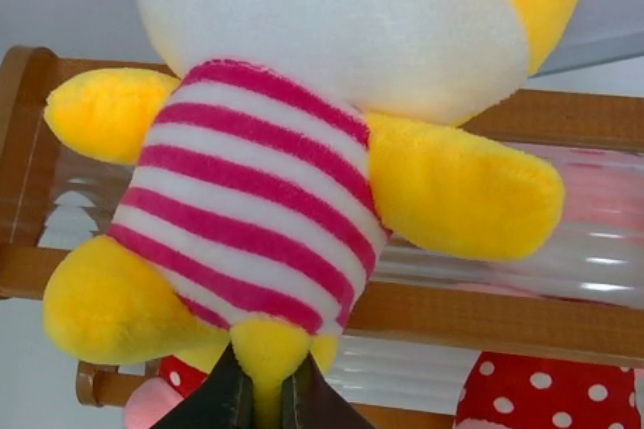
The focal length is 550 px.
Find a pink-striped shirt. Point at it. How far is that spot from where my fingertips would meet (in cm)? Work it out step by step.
Where the fingertips would meet: at (267, 350), depth ≈ 14.9 cm
Pink-striped shirt: at (246, 204), depth ≈ 11.6 cm
Forward = object depth - fingertip depth = 11.6 - 14.9 = -3.3 cm
Right of the fingertips ≈ -0.5 cm
Down from the fingertips ≈ -3.5 cm
Total distance = √(forward² + right² + down²) = √((-3.3)² + (-0.5)² + (-3.5)²) = 4.8 cm
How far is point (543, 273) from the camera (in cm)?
20.6
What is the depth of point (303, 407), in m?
0.093
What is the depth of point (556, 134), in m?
0.210
